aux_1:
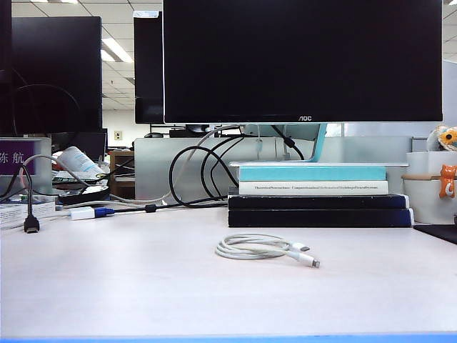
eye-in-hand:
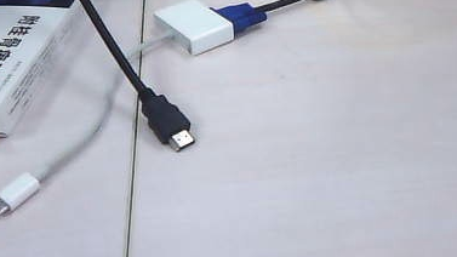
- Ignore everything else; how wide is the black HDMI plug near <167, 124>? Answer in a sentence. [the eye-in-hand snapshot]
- Width-wise, the black HDMI plug near <167, 124> comes in at 2.1 centimeters.
